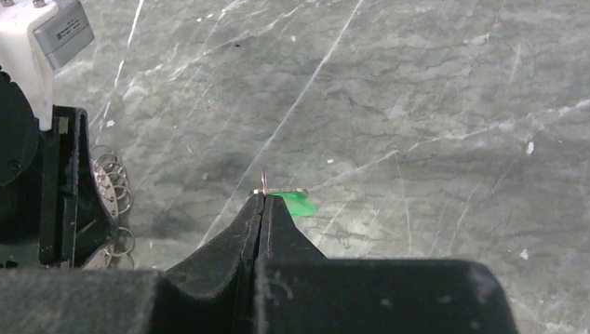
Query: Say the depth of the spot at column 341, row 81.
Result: 305 millimetres
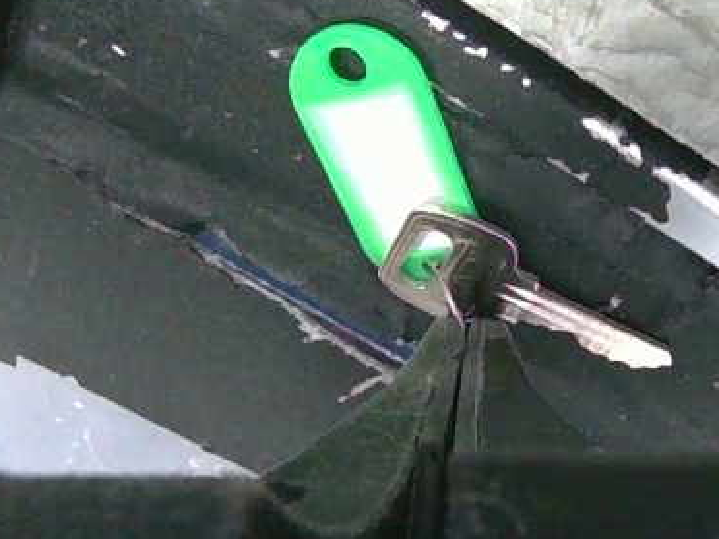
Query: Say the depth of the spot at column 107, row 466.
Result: 216 millimetres
